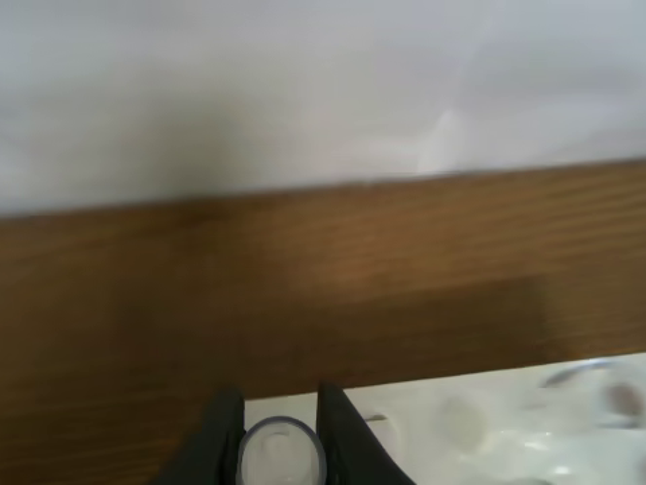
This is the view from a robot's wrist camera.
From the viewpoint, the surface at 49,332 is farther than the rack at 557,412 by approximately 3.2 inches.
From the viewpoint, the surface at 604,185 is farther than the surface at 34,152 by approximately 3.5 inches.
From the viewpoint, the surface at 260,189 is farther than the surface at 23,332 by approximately 2.3 inches.
